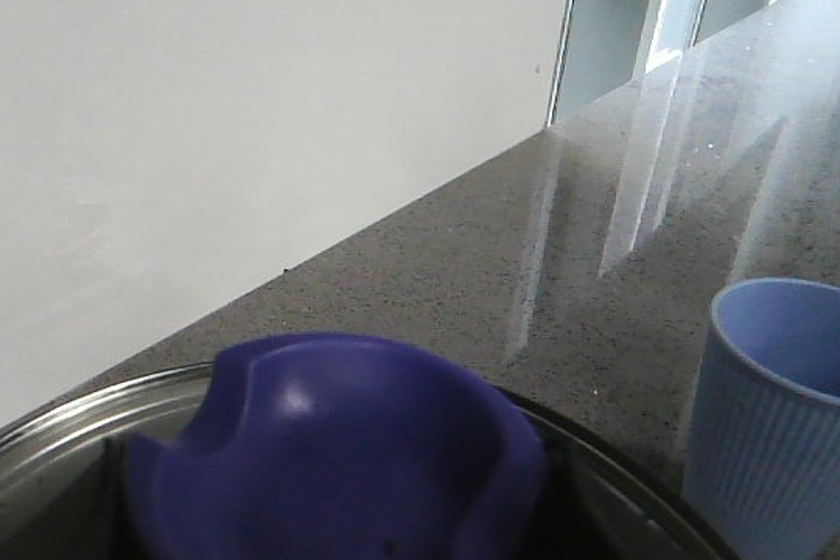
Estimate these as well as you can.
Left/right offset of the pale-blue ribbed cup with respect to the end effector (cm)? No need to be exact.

right: 16

